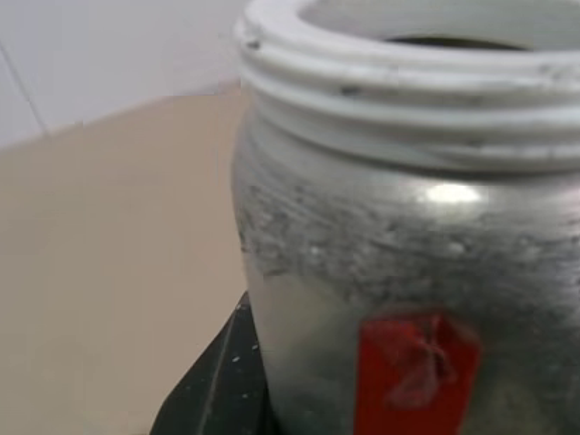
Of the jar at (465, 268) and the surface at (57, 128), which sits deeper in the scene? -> The surface at (57, 128).
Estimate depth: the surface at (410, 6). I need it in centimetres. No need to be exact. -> 7 cm.
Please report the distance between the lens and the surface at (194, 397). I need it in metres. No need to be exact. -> 0.06 m.
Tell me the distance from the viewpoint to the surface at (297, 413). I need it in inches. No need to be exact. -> 2 in.
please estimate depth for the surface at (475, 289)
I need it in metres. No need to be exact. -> 0.05 m.
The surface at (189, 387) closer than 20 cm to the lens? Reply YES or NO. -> YES.
